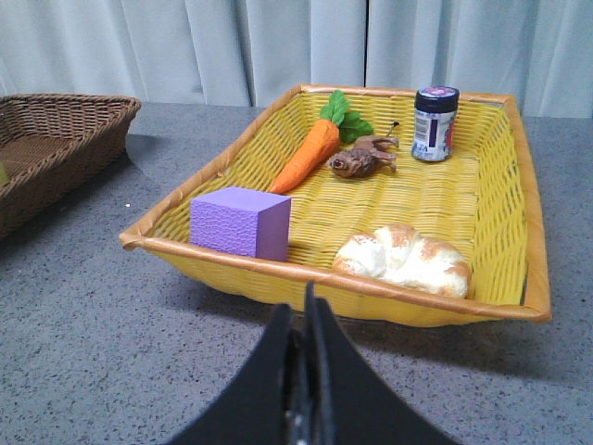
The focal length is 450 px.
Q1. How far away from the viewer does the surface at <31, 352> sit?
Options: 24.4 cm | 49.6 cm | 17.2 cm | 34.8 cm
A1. 34.8 cm

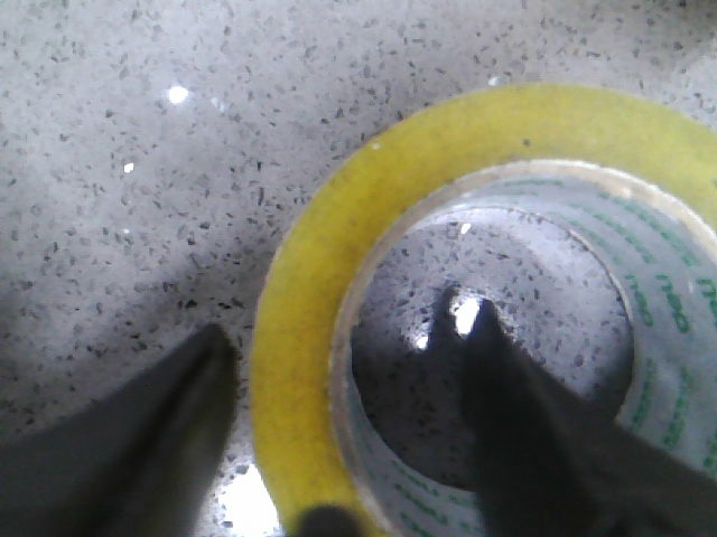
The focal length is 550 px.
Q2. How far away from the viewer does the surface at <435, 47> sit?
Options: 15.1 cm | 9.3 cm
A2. 15.1 cm

